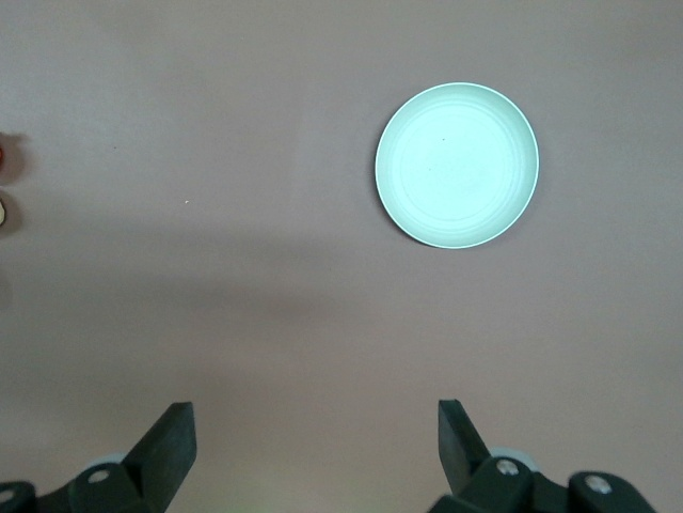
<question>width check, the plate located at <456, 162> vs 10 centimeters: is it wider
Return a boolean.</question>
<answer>True</answer>
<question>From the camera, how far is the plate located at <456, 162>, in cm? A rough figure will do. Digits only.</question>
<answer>58</answer>
